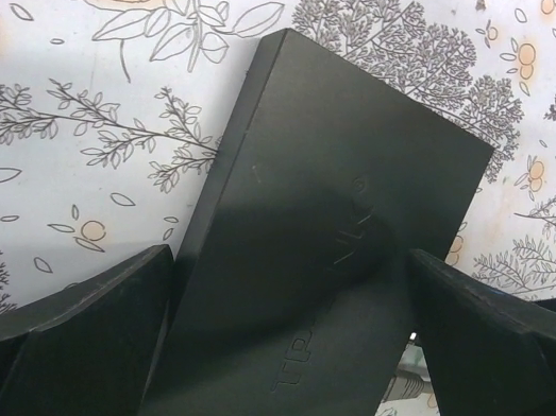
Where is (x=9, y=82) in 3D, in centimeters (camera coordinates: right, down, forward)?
(-7.9, -3.7, 12.4)

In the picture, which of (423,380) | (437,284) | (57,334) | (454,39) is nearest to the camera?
(57,334)

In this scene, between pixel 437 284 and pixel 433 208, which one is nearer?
pixel 437 284

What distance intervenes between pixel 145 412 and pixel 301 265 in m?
0.069

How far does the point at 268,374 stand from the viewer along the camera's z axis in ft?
0.484

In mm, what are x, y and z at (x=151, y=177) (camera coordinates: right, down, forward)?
(-43, -10, 145)

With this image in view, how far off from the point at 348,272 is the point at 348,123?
0.172 ft

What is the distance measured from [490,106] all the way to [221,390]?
6.66 inches

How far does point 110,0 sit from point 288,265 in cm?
10.0

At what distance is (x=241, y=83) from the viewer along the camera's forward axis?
0.148 metres

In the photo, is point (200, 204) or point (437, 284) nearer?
point (437, 284)

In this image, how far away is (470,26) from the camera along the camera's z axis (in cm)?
17.6

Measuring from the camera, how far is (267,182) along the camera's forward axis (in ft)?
0.429

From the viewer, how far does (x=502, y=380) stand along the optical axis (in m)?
0.081

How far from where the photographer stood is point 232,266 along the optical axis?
0.437 feet

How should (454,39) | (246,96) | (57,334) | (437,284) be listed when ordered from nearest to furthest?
1. (57,334)
2. (437,284)
3. (246,96)
4. (454,39)

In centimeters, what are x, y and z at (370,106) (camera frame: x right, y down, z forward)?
(3.1, -3.4, 13.7)

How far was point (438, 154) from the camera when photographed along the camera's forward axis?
0.494ft

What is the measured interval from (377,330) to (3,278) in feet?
0.434

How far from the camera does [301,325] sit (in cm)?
14.7

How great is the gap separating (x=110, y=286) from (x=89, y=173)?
48 millimetres

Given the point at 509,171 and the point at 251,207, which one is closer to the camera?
the point at 251,207

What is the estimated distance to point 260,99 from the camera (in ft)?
0.410
